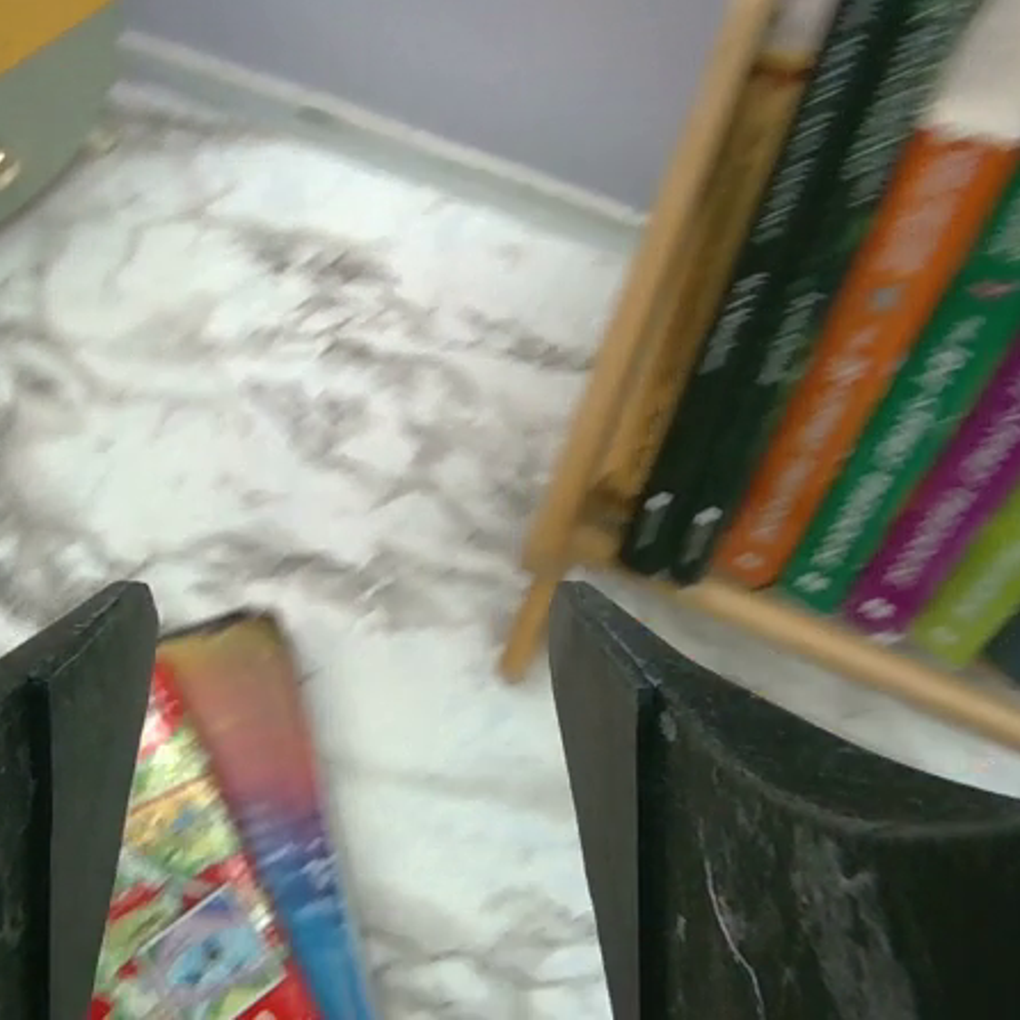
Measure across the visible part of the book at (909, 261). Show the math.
Real size ~ 2.6 cm
Edges: (868, 239), (948, 283)
Size in the image = sqrt((948 - 868)**2 + (283 - 239)**2) = 91 px
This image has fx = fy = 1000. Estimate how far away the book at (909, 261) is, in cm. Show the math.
Depth = focal length * real size / size in the image = 1000 * 2.6 / 91 = 28.6 cm
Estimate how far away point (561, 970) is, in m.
0.377
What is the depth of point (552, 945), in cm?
38.2
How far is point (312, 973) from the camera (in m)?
0.350
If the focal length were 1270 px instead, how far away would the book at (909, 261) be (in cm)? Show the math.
Depth = focal length * real size / size in the image = 1270 * 2.6 / 91 = 36.3 cm
